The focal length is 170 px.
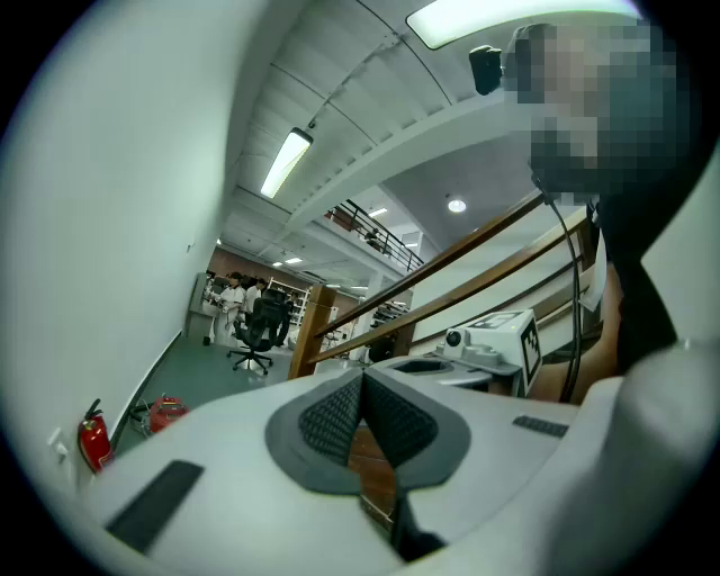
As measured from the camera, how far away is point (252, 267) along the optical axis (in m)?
5.788

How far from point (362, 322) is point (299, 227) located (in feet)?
9.079

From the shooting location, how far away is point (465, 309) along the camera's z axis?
72.52 inches

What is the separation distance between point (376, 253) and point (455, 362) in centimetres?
418.1

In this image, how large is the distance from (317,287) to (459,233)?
19.334 ft

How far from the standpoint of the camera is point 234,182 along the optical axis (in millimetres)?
2042

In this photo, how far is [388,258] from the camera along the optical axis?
14.891 feet

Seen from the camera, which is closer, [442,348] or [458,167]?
[442,348]

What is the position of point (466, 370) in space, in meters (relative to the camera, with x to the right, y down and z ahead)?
(0.091, 0.073, 0.124)

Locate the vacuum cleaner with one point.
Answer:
(167, 411)

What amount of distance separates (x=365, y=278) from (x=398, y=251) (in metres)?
1.387

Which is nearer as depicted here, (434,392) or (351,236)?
(434,392)

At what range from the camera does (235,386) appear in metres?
1.438

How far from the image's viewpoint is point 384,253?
475.6 cm

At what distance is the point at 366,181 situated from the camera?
5.034 ft

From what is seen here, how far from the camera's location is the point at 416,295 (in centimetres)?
237.8

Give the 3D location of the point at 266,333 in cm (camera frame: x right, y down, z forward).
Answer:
(-125.2, 62.2, 204.0)

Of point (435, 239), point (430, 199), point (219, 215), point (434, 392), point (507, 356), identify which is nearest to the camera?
point (434, 392)
